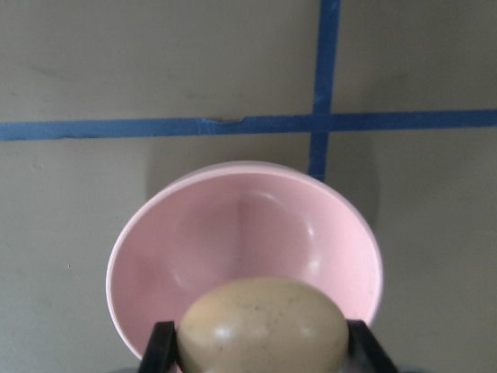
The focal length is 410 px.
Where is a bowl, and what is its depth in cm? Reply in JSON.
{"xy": [232, 221], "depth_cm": 23.9}
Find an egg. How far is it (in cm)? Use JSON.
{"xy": [262, 340], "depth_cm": 12.9}
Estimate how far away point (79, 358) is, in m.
0.29
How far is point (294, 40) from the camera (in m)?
0.21
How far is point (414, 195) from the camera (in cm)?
24.4
